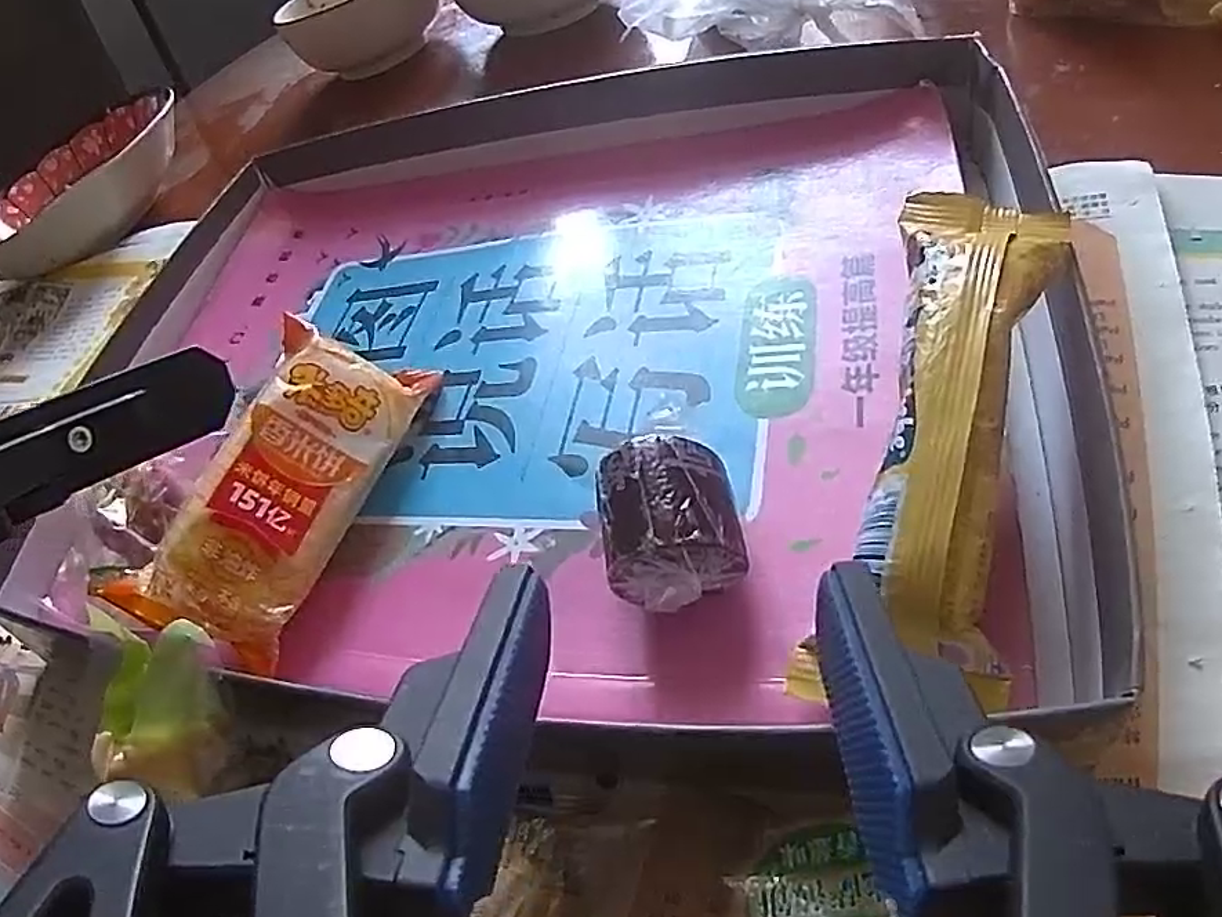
### The orange rice-cracker pack at pixel (293,488) stays put; if you carried the shallow dark tray at pixel (990,94) there, would you move it right or left across the image?
left

### Someone wants to drag the orange rice-cracker pack at pixel (293,488) to the long yellow pack at pixel (956,398). Do they drag it right or left in the picture?
right

### The green-label pack at pixel (818,902) won't move. To reach it, does the small dark purple snack go up or down in the image?
down

### In the photo, is the long yellow pack at pixel (956,398) further right or further left than the small dark purple snack?
right

### In the displayed image, does the green-label pack at pixel (818,902) lie down or up relative to the shallow dark tray at pixel (990,94)?
down

### Depth relative to the camera, the long yellow pack at pixel (956,398) vs the shallow dark tray at pixel (990,94): closer or farther?
closer

### Compared with the green-label pack at pixel (818,902), is the orange rice-cracker pack at pixel (293,488) farther from the camera or closer to it?
farther

### Depth from the camera, the shallow dark tray at pixel (990,94) as reference: is the small dark purple snack closer or farther?
closer

